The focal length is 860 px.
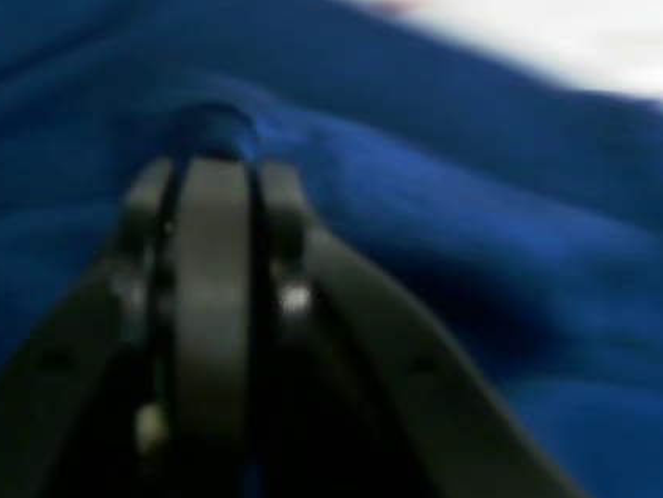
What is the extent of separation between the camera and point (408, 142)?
247 millimetres

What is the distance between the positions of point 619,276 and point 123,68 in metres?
0.153

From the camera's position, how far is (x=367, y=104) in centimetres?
25.2

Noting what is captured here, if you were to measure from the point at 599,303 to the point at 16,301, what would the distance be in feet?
0.502

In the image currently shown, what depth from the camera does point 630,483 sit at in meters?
0.203

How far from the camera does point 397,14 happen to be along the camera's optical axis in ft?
0.847

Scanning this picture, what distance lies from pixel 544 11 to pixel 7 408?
21.5cm

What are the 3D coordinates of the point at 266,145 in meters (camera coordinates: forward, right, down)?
(0.250, -0.020, -0.029)

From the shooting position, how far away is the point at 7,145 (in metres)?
0.258

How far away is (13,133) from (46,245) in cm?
4.2

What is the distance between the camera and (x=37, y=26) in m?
0.269

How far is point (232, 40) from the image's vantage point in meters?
0.261

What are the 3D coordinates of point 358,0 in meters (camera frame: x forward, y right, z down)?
(0.260, 0.007, -0.072)

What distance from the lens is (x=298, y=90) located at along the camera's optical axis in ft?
0.836

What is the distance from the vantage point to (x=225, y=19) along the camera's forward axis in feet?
0.863

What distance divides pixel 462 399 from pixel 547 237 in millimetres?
158

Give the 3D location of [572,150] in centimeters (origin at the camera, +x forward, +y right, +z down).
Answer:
(24.3, 6.3, -2.6)

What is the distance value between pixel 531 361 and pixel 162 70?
0.137 meters
